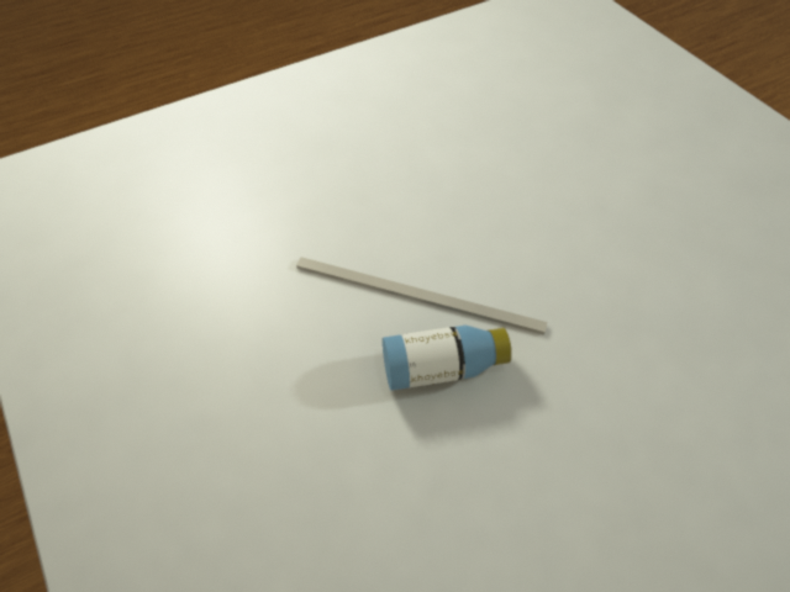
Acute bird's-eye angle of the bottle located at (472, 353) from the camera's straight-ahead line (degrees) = 78
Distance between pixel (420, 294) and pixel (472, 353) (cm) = 9.6
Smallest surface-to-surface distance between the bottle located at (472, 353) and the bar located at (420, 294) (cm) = 2.5
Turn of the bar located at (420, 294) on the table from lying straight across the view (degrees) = 18
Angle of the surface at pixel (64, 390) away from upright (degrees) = 90
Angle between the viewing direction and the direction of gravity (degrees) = 35
